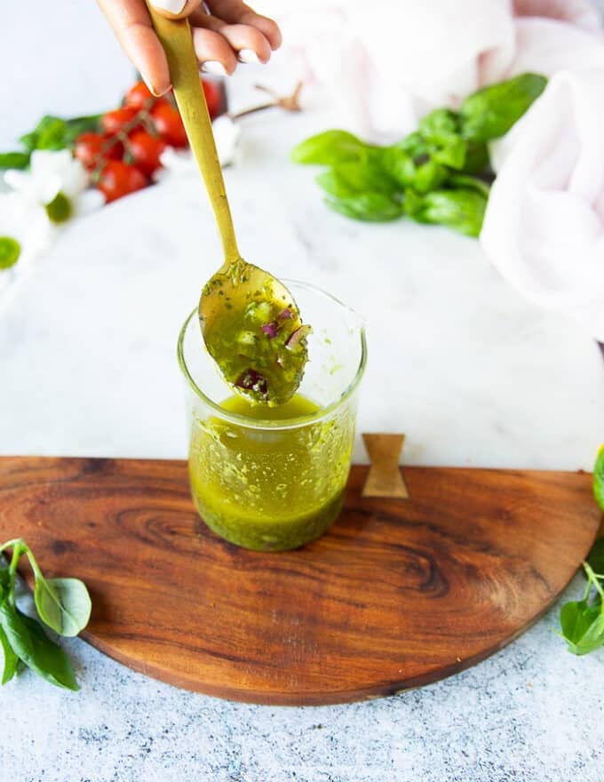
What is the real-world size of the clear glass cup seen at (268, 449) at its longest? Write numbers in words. eleven centimetres
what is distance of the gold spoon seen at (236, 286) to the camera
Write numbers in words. fifty-seven centimetres
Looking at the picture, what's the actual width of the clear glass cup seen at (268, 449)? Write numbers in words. seven centimetres
